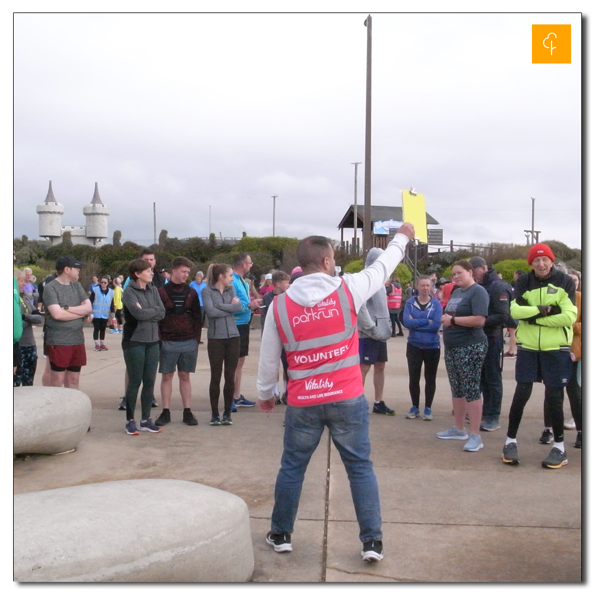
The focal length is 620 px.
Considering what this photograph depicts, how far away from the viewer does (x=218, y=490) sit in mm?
3459

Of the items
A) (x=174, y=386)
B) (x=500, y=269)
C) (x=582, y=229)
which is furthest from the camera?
(x=500, y=269)

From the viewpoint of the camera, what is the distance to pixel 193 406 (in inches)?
316

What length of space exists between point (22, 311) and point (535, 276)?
17.5 ft

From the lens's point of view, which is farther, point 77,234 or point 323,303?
point 77,234

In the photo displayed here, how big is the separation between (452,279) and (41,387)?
13.4 feet

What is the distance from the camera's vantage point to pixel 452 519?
13.9 ft

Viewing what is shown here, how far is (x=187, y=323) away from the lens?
696 centimetres

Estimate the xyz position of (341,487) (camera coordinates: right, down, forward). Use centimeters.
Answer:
(34, 150, 488)

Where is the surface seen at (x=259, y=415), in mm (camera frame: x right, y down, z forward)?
(-458, 1423, 7512)

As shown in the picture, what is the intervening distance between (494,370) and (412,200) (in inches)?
122

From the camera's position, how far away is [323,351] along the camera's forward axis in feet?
11.5

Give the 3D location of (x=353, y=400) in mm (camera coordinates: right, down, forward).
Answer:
(321, 587, 3545)

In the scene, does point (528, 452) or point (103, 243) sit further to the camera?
point (103, 243)

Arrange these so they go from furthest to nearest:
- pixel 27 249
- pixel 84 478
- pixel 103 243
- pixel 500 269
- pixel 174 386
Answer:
pixel 103 243
pixel 27 249
pixel 500 269
pixel 174 386
pixel 84 478

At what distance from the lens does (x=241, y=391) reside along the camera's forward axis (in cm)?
908

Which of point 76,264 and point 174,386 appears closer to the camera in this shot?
point 76,264

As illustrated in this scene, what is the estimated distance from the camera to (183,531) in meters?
3.00

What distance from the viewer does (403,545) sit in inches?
151

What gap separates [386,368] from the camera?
448 inches

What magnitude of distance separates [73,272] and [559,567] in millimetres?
5307

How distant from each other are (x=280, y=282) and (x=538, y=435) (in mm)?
3544

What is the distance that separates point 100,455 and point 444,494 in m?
3.09
